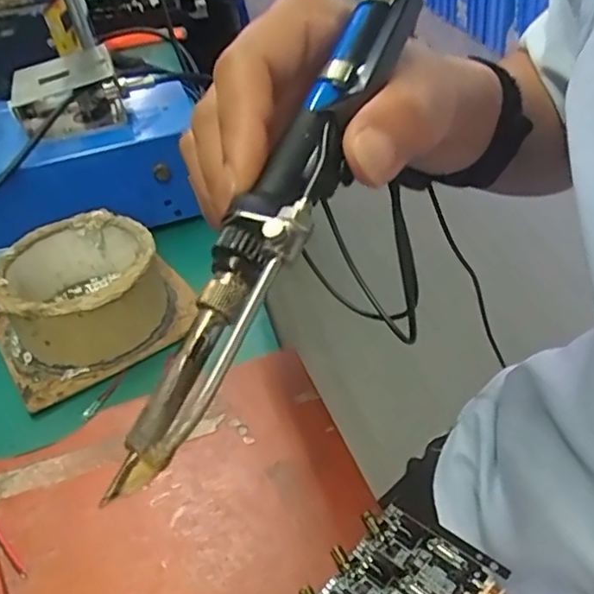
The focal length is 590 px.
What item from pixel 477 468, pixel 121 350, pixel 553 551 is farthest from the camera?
pixel 477 468

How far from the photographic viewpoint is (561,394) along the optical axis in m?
0.357

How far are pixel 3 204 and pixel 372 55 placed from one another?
0.867ft

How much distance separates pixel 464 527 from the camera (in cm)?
33.2

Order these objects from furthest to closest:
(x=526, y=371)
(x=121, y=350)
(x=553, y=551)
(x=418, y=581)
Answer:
1. (x=526, y=371)
2. (x=121, y=350)
3. (x=553, y=551)
4. (x=418, y=581)

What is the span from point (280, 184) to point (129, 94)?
266 mm

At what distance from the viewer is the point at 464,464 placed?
0.357 metres

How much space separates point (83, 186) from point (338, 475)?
26.0cm

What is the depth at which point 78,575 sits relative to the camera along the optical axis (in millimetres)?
197

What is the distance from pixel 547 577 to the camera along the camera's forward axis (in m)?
0.278

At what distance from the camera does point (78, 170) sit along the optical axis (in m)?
0.368

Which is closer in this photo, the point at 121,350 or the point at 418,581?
the point at 418,581

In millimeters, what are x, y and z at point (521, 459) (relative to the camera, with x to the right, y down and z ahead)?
(130, 94, 341)

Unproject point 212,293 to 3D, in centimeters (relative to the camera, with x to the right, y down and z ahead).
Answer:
(-2.3, -0.1, 16.3)

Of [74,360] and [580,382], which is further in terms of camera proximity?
[580,382]

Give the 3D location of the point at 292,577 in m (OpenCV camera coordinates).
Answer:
(-0.002, 0.091, 0.190)

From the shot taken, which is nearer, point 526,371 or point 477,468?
point 477,468

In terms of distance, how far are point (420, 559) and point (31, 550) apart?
0.133 metres

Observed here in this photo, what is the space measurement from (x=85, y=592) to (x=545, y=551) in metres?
0.215

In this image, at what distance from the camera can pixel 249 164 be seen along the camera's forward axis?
0.571 ft

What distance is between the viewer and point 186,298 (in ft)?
1.154

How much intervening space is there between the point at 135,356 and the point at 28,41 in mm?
418

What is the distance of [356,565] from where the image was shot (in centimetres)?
18.8
